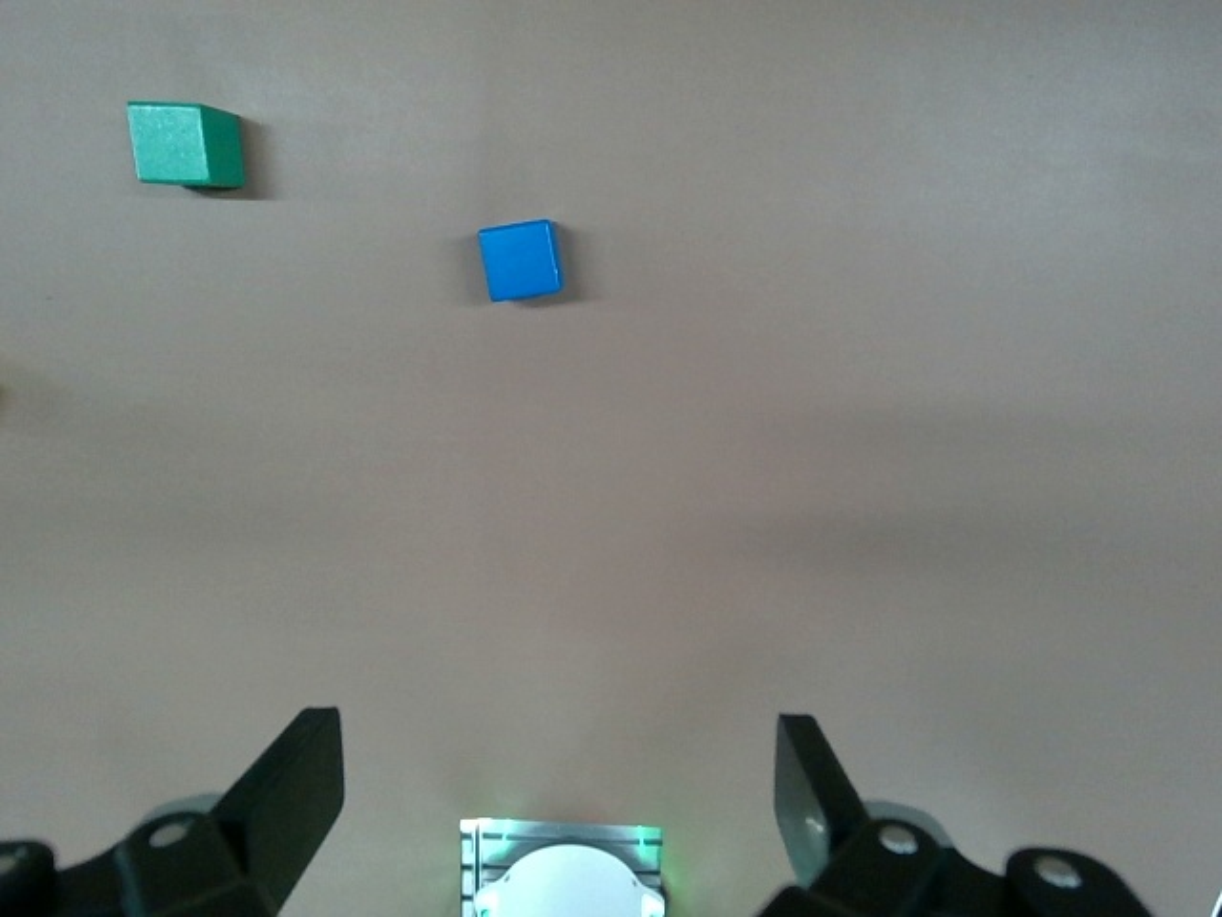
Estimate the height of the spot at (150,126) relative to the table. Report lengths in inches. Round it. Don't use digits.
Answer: Two inches.
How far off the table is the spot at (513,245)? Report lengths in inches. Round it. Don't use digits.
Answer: Two inches.
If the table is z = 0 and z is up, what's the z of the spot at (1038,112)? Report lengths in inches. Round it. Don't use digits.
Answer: Zero inches.
